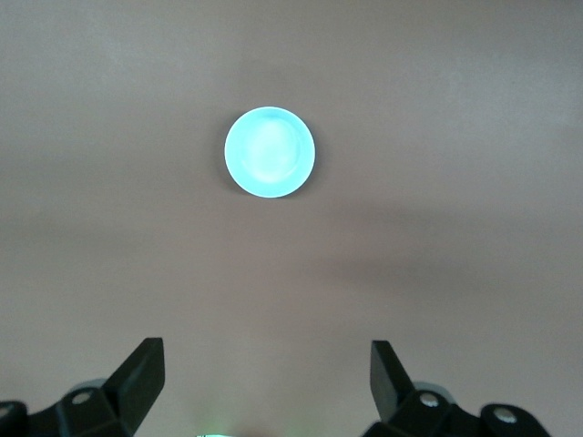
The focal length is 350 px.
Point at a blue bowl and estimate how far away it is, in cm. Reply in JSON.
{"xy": [270, 152], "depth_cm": 50.9}
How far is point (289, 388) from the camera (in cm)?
62.7
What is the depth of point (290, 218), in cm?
54.0
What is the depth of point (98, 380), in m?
0.603
